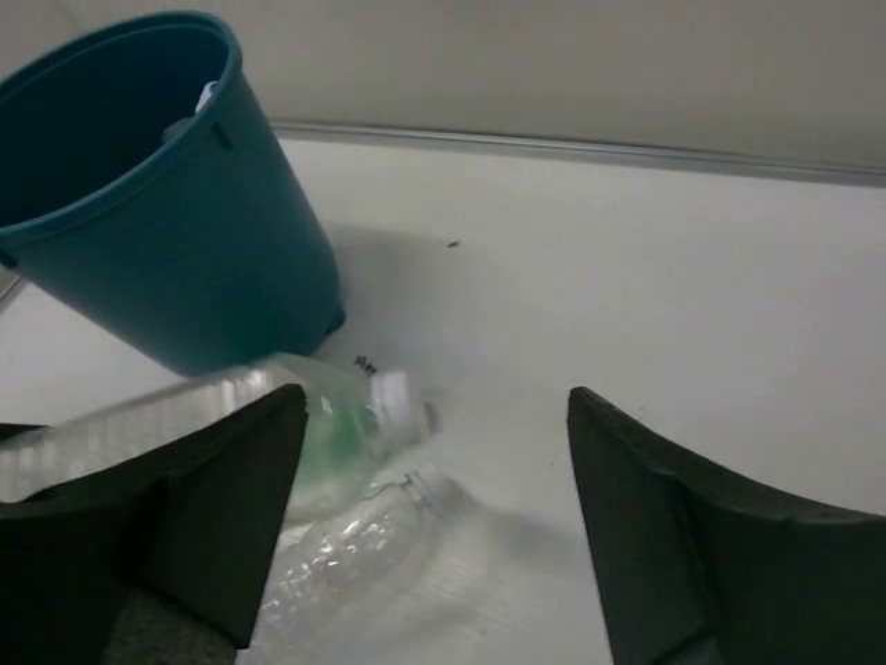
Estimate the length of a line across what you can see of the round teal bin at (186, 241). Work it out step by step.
True size ≈ 19.9 cm
Edge pixels: (22, 274), (283, 155)
Size in the image = √((283 - 22)² + (274 - 155)²) = 287 px
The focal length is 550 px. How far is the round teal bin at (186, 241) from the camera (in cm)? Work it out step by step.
Depth = focal length × true size / size in the image = 550 × 19.9 / 287 = 38.1 cm
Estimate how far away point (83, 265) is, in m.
0.351
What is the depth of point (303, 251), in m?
0.481
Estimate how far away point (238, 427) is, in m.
0.109
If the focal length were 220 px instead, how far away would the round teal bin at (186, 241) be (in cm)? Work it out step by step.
Depth = focal length × true size / size in the image = 220 × 19.9 / 287 = 15.3 cm
